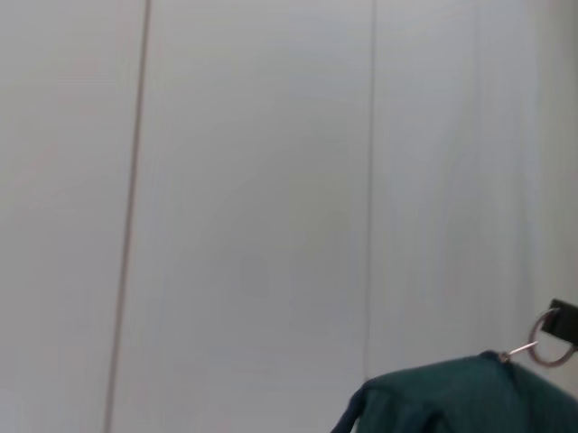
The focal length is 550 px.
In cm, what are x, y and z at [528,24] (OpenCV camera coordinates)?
(56.4, -44.8, 127.6)

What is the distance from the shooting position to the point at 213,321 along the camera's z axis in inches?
21.06

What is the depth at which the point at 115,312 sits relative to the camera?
45.9 centimetres

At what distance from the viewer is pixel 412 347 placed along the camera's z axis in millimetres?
812

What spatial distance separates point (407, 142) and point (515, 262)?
46.3 centimetres

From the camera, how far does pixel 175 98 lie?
0.516 m

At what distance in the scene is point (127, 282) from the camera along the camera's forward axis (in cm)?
46.8

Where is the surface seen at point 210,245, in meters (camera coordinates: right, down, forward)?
(-0.070, 0.026, 0.536)

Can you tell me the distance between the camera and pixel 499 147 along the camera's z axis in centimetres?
109.5

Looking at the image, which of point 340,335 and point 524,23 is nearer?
point 340,335

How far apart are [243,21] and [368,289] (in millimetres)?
372

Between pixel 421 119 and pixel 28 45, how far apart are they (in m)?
0.603

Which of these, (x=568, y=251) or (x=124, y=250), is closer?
(x=124, y=250)

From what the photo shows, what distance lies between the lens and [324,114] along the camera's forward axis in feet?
2.232

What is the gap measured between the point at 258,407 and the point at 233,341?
81 mm

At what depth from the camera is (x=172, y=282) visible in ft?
1.647

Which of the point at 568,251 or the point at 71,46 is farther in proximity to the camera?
the point at 568,251

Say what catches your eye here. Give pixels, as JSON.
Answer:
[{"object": "bag", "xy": [452, 397]}]
